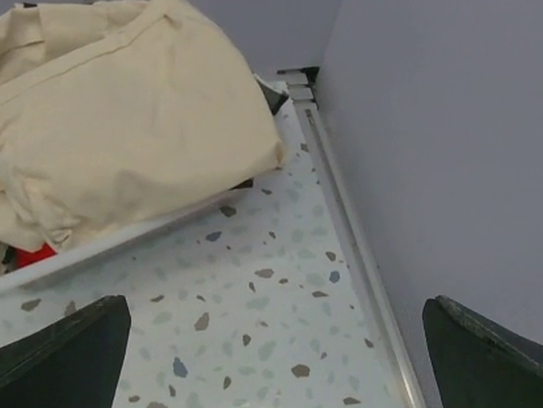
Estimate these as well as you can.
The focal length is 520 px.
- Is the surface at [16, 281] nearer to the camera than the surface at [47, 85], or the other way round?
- The surface at [16, 281].
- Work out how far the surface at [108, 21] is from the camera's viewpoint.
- 56.3 cm.
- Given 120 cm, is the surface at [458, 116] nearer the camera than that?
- Yes.
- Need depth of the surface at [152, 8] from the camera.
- 56.3 cm.
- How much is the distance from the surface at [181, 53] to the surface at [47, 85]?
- 13.4 cm.
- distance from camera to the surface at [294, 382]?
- 51.4 cm.
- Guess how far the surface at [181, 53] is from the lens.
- 53.5 cm.
